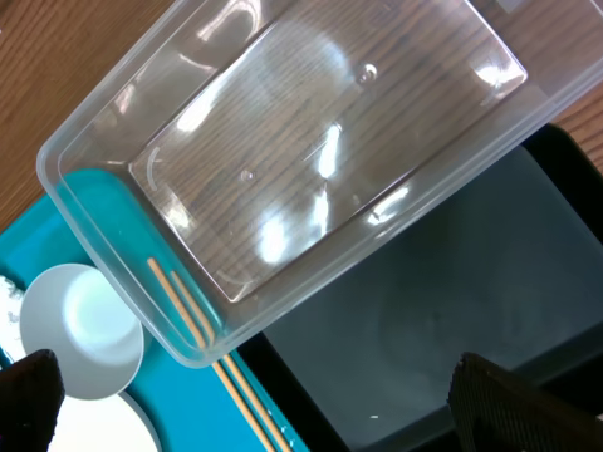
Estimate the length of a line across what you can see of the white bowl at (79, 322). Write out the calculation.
Physical span ≈ 12.2 cm
Edge pixels: (33, 281), (130, 381)
Span in the image = √((130 − 33)² + (381 − 281)²) = 139 px
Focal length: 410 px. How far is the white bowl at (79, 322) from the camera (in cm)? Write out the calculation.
Distance = focal length × physical span ÷ span in the image = 410 × 12.2 ÷ 139 = 36.0 cm
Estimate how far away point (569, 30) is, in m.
0.229
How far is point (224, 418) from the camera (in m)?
0.367
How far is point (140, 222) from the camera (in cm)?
35.6
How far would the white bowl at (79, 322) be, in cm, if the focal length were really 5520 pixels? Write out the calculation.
Distance = focal length × physical span ÷ span in the image = 5520 × 12.2 ÷ 139 = 484.5 cm
